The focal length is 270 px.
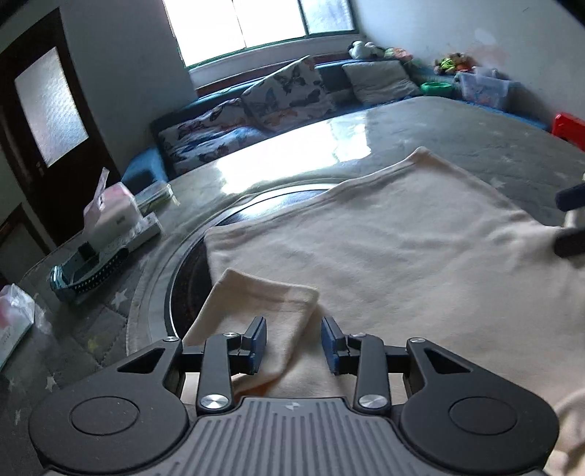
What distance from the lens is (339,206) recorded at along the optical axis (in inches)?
10.73

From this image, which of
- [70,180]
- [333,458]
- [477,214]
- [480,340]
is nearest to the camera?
[333,458]

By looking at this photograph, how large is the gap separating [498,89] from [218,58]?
2.476 meters

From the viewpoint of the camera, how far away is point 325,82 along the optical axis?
1.847m

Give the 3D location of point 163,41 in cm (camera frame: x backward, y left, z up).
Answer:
(-132.5, 95.4, 156.4)

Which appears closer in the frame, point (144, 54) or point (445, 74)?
point (144, 54)

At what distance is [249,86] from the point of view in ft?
5.524

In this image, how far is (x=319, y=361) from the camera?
0.502 ft

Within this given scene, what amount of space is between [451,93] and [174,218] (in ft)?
7.581

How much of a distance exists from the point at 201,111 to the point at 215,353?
1976 mm

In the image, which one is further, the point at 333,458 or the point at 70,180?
the point at 70,180

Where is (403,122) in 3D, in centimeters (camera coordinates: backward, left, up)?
(-44.0, -20.6, 25.4)

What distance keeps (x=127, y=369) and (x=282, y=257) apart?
174 millimetres

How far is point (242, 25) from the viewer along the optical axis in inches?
78.14

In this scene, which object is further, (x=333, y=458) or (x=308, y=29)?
(x=308, y=29)

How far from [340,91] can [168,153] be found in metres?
1.424

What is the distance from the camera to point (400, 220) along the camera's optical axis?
0.764ft

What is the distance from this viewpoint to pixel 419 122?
1.412ft

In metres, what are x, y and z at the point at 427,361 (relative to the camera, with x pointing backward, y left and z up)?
(-0.074, -0.042, -0.033)

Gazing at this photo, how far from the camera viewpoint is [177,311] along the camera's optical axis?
21.9 centimetres

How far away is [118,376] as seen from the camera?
6.1 centimetres

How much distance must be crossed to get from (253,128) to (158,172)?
722mm

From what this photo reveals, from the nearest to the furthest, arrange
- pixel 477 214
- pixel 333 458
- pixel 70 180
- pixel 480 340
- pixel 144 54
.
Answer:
pixel 333 458, pixel 480 340, pixel 477 214, pixel 144 54, pixel 70 180
